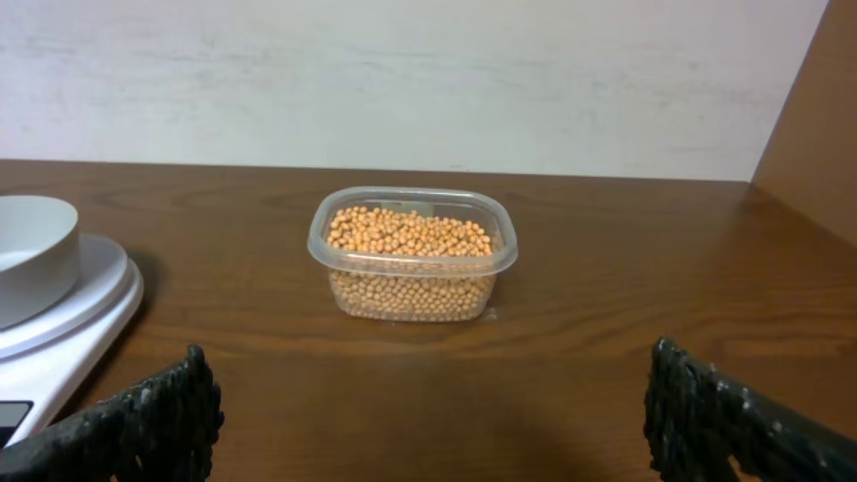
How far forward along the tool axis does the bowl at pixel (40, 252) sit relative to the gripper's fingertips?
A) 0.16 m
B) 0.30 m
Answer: A
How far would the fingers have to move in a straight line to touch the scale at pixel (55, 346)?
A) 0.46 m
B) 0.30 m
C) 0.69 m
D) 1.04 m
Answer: B
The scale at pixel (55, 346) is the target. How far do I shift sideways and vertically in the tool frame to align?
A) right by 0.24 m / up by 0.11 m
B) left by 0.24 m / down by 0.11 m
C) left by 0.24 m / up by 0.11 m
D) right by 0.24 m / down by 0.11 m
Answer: B
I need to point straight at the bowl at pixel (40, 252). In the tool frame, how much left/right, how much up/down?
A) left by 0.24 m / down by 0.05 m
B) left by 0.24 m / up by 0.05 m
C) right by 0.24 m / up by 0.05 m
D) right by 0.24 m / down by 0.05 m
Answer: A
